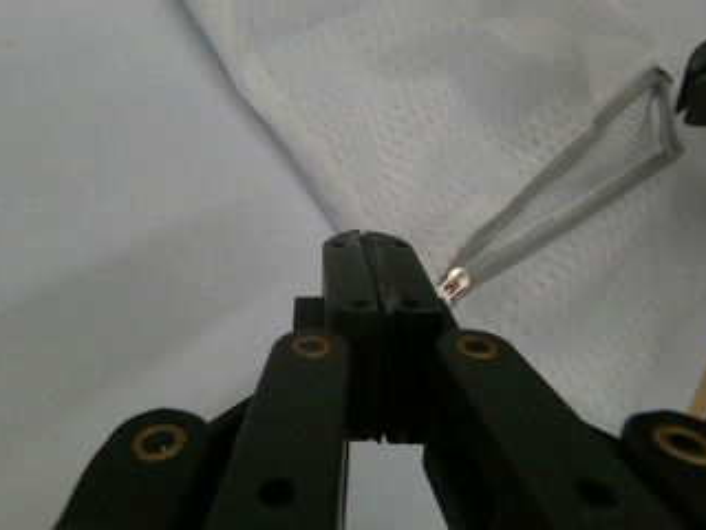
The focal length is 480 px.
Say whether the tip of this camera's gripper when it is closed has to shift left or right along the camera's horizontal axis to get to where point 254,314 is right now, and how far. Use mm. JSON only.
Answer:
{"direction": "left", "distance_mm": 32}

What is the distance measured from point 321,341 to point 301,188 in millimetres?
105

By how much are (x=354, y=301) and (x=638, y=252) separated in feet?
0.705

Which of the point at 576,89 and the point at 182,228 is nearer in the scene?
the point at 182,228

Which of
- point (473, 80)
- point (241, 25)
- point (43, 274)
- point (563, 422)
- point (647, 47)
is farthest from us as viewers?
point (647, 47)

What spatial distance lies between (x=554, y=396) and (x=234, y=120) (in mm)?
143

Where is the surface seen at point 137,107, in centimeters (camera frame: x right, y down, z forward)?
(-7.2, -5.3, 15.3)

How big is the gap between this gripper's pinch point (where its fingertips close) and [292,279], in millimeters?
50

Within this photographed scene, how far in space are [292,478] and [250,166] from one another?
0.432 ft

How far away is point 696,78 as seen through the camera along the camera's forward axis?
0.172m

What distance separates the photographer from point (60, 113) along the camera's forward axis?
141 millimetres

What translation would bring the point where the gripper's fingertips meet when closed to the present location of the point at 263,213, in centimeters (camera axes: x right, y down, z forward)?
(-3.2, -2.4, 4.9)

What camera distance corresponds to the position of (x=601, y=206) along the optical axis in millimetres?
241

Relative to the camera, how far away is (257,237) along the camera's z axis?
15.7 cm

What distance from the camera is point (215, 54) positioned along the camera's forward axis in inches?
6.84

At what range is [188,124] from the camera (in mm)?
159

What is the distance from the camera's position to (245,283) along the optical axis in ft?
0.493

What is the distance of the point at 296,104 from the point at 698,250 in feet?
0.767

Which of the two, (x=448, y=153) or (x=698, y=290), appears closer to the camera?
(x=448, y=153)

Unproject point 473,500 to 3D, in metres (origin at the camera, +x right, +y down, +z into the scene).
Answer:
(0.016, 0.032, 0.065)

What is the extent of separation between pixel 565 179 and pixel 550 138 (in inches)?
0.86

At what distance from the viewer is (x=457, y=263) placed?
0.188 m

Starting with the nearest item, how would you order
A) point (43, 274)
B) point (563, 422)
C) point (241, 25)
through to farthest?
1. point (563, 422)
2. point (43, 274)
3. point (241, 25)

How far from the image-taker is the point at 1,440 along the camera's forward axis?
10.8 centimetres

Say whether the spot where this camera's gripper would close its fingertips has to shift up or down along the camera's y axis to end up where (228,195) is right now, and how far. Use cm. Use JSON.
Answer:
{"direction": "up", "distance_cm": 3.0}

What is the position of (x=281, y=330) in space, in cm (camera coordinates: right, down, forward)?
(-2.3, 2.1, 15.0)

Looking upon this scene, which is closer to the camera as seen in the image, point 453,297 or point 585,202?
point 453,297
